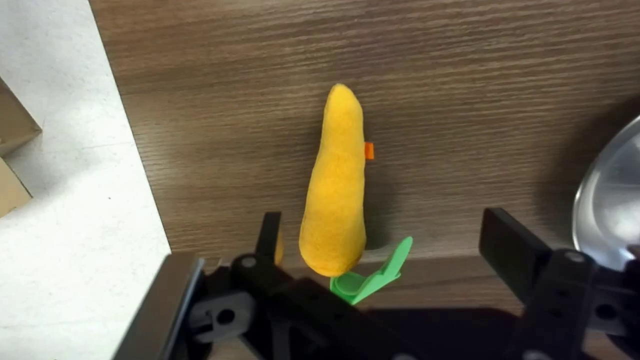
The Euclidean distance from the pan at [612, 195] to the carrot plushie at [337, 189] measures 16.1 cm.
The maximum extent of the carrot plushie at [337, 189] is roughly 9.7 cm.
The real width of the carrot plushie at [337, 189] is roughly 3.0 cm.
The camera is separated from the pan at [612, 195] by 21.2 cm.
